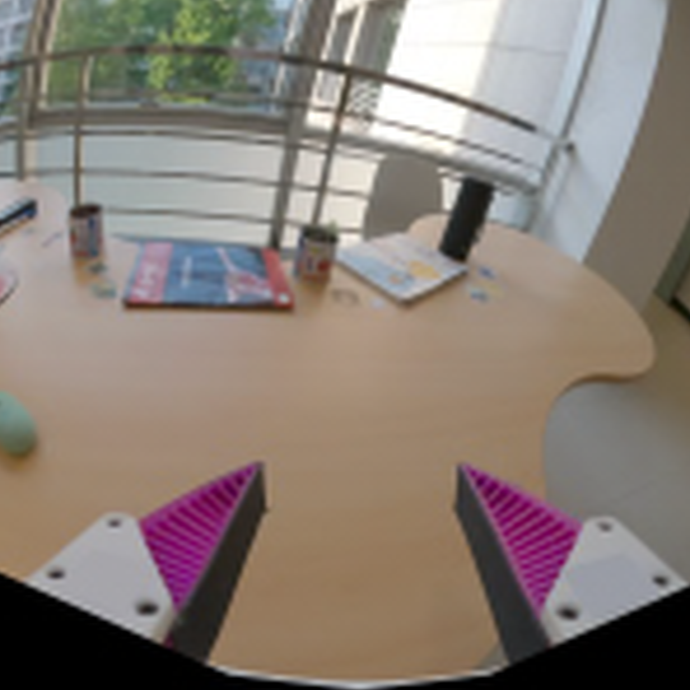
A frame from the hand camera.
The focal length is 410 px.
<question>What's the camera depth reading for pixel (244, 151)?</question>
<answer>Estimated at 1.82 m.</answer>
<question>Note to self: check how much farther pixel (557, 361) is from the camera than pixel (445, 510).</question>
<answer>Approximately 0.30 m.</answer>
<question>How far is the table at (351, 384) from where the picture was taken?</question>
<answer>The camera is 0.55 m from the table at (351, 384).</answer>
